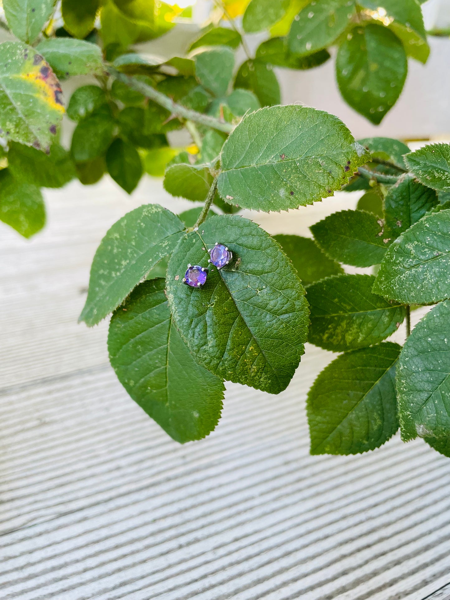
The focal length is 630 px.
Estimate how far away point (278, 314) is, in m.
0.17
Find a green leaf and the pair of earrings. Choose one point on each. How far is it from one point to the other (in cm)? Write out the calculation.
Green leaf: pixel (240, 304), depth ≈ 16.7 cm
Pair of earrings: pixel (202, 272), depth ≈ 16.7 cm
Gap in the image plane ≈ 1.3 cm
Depth gap = 16.7 - 16.7 = 0.0 cm
Straight-line distance = sqrt(gap in the image plane^2 + depth gap^2) = sqrt(1.3^2 + 0.0^2) = 1.3 cm
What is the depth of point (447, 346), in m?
0.16
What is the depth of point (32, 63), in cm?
21.2
